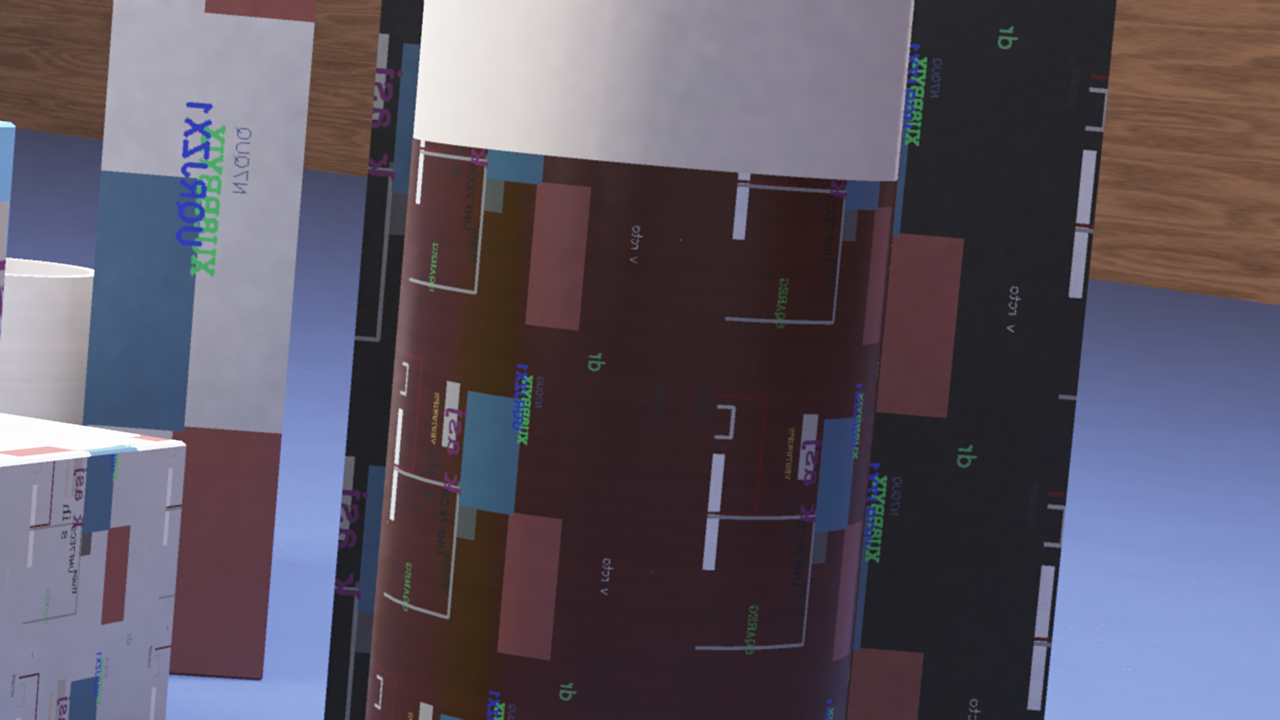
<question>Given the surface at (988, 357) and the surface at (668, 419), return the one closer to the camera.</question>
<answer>The surface at (668, 419) is closer.</answer>
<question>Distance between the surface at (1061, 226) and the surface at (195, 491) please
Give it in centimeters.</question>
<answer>Straight line: 27 centimetres.</answer>
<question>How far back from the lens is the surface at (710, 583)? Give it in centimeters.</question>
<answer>Roughly 56 centimetres from the viewpoint.</answer>
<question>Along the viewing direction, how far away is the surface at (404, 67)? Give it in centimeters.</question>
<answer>Approximately 69 centimetres.</answer>
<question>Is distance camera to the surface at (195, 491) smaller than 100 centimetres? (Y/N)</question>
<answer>Y</answer>
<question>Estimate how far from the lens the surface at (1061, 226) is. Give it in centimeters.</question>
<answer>Close to 70 centimetres.</answer>
